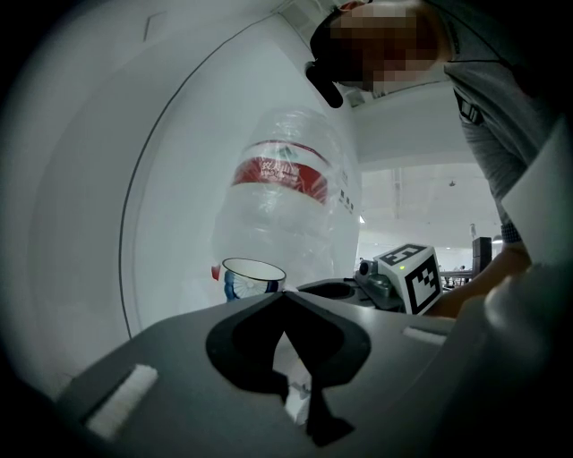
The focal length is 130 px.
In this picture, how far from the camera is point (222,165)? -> 32.6cm.
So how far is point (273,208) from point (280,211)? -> 1.2cm.
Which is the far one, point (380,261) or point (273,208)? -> Point (273,208).
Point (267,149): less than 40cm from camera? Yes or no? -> Yes.
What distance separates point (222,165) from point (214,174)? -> 3.6cm.
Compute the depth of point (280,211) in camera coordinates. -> 21.2cm.
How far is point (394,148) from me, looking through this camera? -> 121.2cm.
